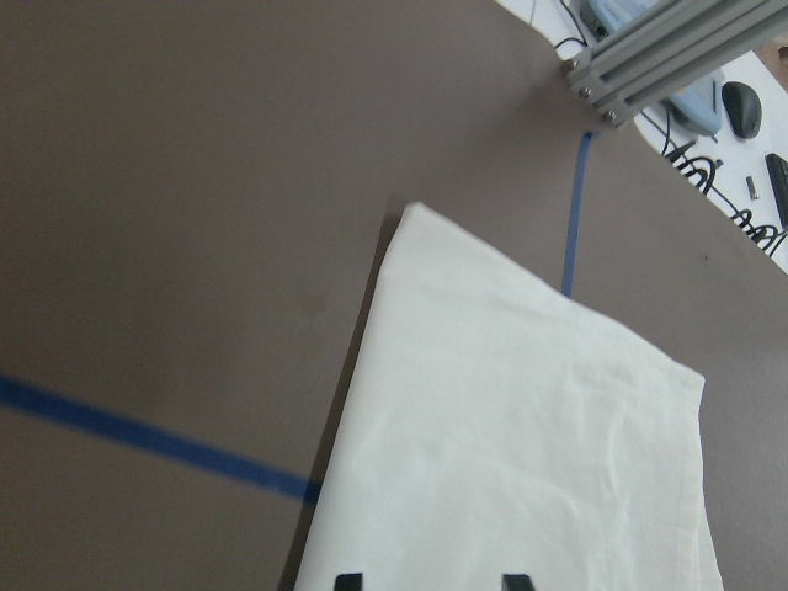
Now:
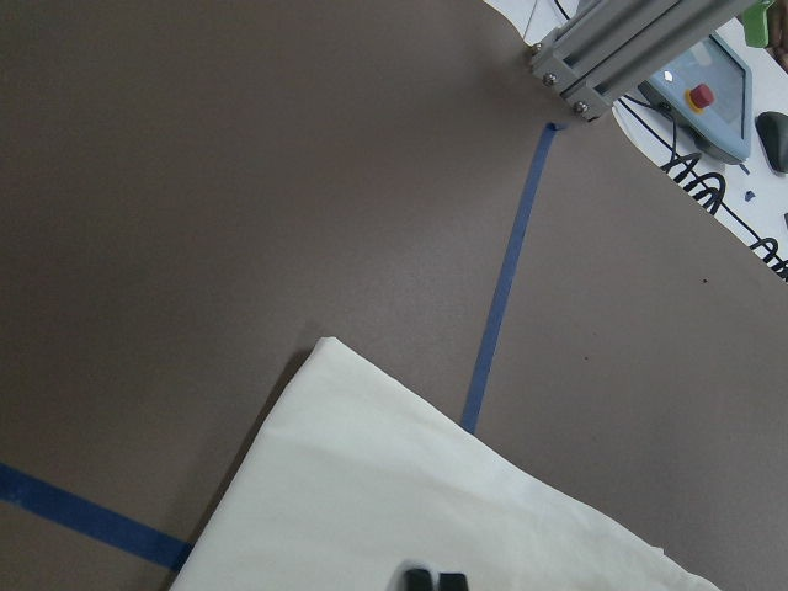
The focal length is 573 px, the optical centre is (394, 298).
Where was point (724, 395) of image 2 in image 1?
[724, 354]
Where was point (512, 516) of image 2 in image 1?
[593, 468]
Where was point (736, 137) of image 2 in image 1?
[709, 111]
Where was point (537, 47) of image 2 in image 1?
[573, 63]
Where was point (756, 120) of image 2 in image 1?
[722, 92]
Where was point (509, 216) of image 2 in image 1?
[565, 220]
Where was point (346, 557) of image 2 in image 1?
[493, 511]
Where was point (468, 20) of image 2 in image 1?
[517, 40]
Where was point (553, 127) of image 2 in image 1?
[589, 135]
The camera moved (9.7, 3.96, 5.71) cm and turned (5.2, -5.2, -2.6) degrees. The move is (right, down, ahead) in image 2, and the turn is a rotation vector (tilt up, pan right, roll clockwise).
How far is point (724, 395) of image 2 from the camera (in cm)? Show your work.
Same point in image 1: (724, 354)
Lens distortion: small
Corrected for the turn = (724, 354) rotated by (-5.2, 5.2, 2.6) degrees = (799, 430)
Shift in x = 799 - 724 = 75 px
Pixels from centre = 799 - 394 = 405 px
Depth = (focal length · move right - pixels from centre · move ahead) / shift = (573 · 9.7 - 405 · 5.71) / 75 = (5558.1 - 2312.55) / 75 = 3245.55 / 75 = 43.3 cm
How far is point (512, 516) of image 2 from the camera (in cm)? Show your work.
Same point in image 1: (593, 468)
Lens distortion: small
Corrected for the turn = (593, 468) rotated by (-5.2, 5.2, 2.6) degrees = (651, 545)
Shift in x = 651 - 512 = 139 px
Pixels from centre = 651 - 394 = 257 px
Depth = (focal length · move right - pixels from centre · move ahead) / shift = (573 · 9.7 - 257 · 5.71) / 139 = (5558.1 - 1467.47) / 139 = 4090.63 / 139 = 29.4 cm
